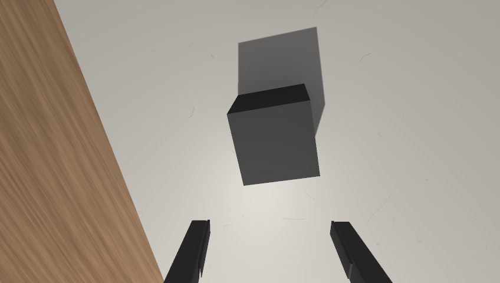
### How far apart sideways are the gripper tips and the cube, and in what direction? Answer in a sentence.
To be in line with the cube, the fingertips should slide 0.7 centimetres right.

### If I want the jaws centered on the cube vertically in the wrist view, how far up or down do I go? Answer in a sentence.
The up/down offset of the cube from the tool axis, in the tool frame, is 1.6 centimetres up.

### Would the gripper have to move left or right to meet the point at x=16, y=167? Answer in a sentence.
The lateral correction needed for the point at x=16, y=167 is to the left.

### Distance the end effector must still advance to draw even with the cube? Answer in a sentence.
For the fingertips to be even with the cube, the arm must advance 7.3 centimetres.

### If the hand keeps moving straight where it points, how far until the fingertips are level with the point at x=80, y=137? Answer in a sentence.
The forward distance from the fingertips along the approach axis to the point at x=80, y=137 is 14.5 centimetres.

